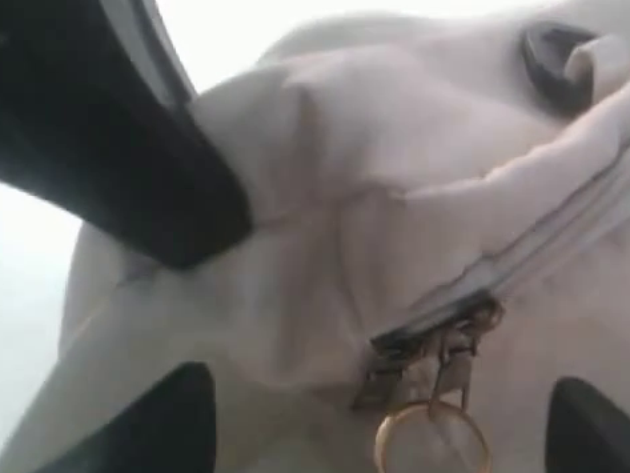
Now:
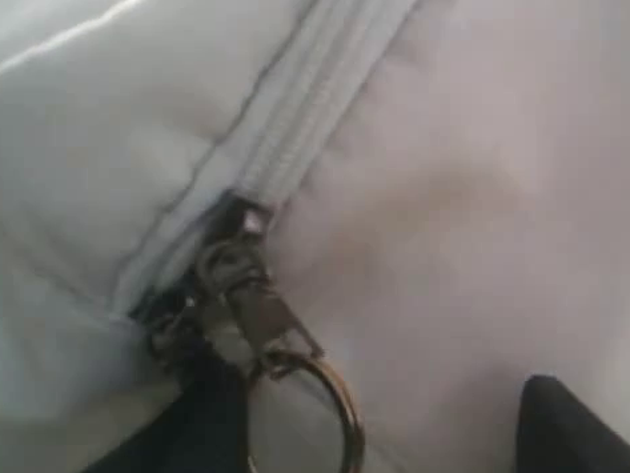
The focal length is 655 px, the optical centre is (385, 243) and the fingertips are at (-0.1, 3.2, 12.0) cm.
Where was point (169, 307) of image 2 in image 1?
[401, 346]
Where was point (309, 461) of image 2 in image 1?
out of view
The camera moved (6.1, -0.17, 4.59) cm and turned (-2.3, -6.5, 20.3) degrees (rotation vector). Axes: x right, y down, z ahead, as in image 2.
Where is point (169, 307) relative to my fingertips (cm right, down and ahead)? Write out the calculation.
In image 1: (401, 346)
Lens distortion: small
With the camera's turn undone = (401, 346) rotated by (2.3, 6.5, -20.3) degrees = (505, 296)
Shift in x = 505 - 169 = 336 px
Pixels from centre = 505 - 385 = 120 px
Depth = (focal length × move right - pixels from centre × move ahead) / shift = (655 × 6.1 - 120 × 4.59) / 336 = (3995.5 - 550.8) / 336 = 3444.7 / 336 = 10.3 cm
Right of the camera = (x - centre x) × depth / focal length = (169 - 385) × 10.3 / 655 = -3.4 cm
Down from the camera = (y - centre y) × depth / focal length = (307 - 243) × 10.3 / 655 = 1.0 cm
Offset = (right, down, depth) - fingertips = (-3.4, 1.0, 10.3) - (-0.1, 3.2, 12.0) = (-3.3, -2.2, -1.7) cm
If I closed now, would that point be between the fingertips? no
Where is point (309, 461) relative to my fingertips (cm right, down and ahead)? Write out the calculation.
In image 1: out of view, so can't triangulate
Depth ≈ 11.9 cm
Right of the camera = (x - centre x) × depth / focal length = (309 - 385) × 11.9 / 655 = -1.4 cm
Down from the camera = (y - centre y) × depth / focal length = (461 - 243) × 11.9 / 655 = 4.0 cm
Offset = (right, down, depth) - fingertips = (-1.4, 4.0, 11.9) - (-0.1, 3.2, 12.0) = (-1.3, 0.8, -0.1) cm
If I closed now, would that point be between the fingertips? yes
